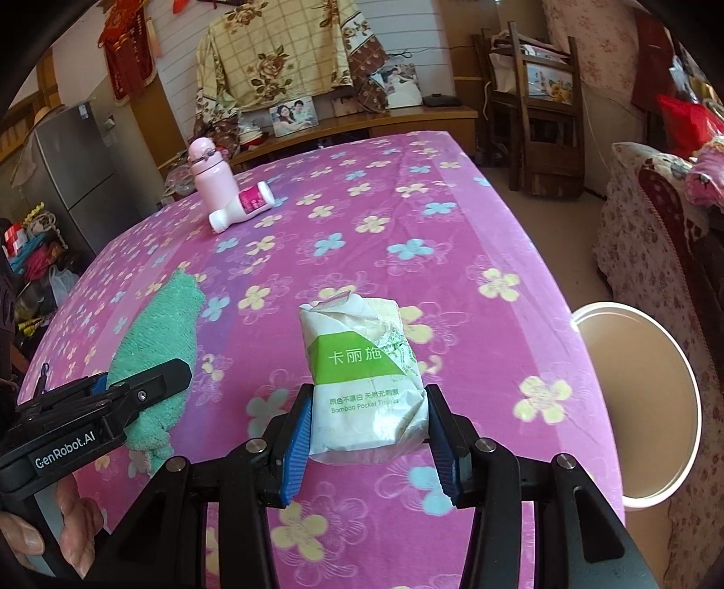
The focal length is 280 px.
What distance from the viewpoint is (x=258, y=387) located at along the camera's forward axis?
0.660 ft

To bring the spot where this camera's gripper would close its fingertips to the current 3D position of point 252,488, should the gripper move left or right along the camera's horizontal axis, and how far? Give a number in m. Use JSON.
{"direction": "left", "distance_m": 0.030}

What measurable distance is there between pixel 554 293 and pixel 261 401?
0.255 metres

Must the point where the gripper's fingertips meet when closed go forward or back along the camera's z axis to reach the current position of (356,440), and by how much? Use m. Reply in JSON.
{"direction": "back", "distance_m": 0.036}

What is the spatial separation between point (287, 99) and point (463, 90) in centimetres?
100.9

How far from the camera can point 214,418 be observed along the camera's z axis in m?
0.189

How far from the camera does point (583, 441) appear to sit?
0.122 meters

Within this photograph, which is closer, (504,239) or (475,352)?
(475,352)

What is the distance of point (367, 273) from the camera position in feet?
0.852

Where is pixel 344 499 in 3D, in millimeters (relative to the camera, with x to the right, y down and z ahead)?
(-12, 103, 138)

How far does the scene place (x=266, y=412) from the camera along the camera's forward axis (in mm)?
186

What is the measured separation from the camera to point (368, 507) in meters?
0.133

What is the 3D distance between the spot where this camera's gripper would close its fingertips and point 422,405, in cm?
3.5

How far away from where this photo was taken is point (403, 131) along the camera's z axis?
1.134 metres

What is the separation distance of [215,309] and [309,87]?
1519 millimetres

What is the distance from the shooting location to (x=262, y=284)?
0.942ft

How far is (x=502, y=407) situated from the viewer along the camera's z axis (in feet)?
0.505

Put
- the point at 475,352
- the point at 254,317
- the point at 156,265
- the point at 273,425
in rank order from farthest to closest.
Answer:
the point at 156,265, the point at 254,317, the point at 475,352, the point at 273,425

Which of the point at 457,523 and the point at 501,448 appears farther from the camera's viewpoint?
the point at 457,523

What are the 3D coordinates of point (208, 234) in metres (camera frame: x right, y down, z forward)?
(-0.284, -0.160, 0.434)

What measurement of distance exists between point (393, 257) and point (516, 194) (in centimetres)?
128.8

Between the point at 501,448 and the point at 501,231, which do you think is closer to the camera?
the point at 501,448

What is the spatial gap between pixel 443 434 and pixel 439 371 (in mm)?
99

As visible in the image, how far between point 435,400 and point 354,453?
0.037m

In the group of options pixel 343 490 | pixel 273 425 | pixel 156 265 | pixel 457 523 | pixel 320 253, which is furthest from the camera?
pixel 156 265

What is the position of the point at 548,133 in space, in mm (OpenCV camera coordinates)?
(949, -973, 960)

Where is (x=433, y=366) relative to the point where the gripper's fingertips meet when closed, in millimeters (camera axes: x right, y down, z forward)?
(45, -6, 54)
